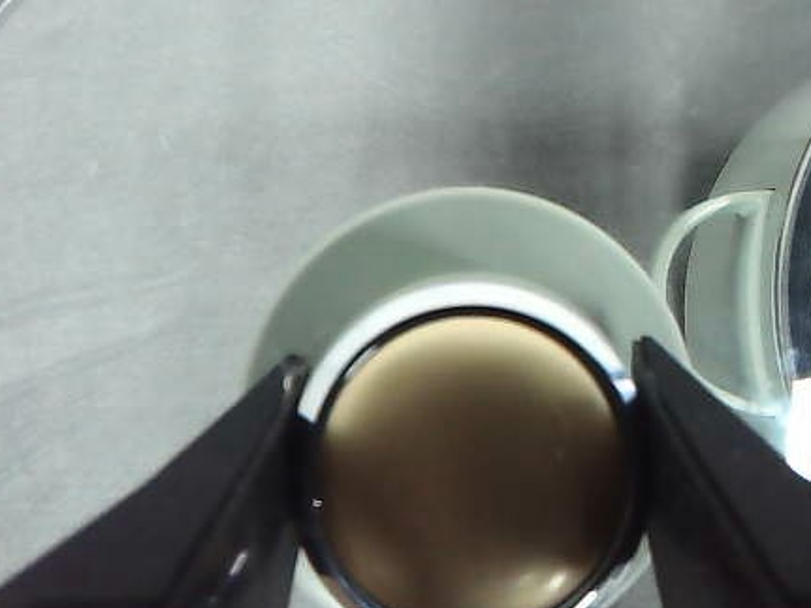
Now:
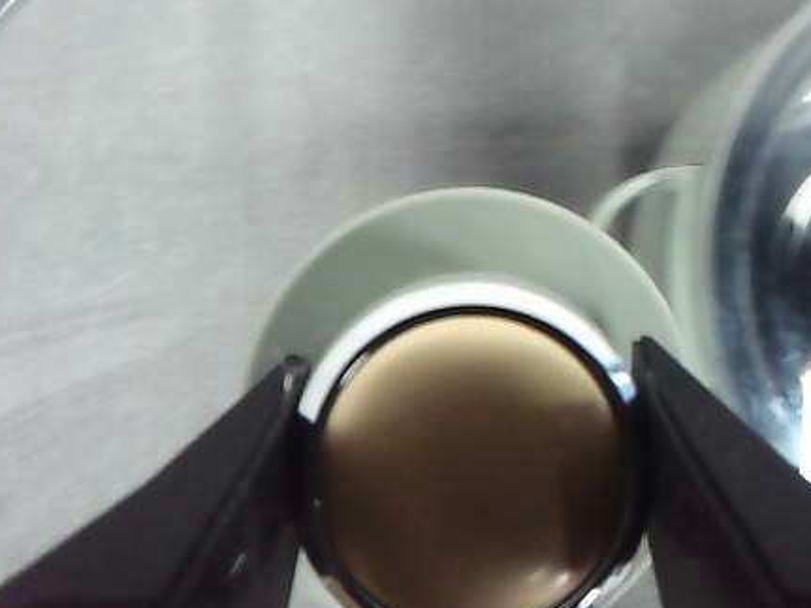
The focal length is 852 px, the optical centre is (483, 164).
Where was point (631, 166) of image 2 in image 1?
[690, 186]
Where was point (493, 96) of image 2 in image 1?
[550, 111]
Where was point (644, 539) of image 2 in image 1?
on the gripper
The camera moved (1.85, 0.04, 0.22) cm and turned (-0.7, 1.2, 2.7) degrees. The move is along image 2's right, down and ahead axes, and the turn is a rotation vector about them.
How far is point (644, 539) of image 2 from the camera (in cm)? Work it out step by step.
In image 1: it moves with the camera, so can't triangulate
Depth by eye ≈ 9.4 cm
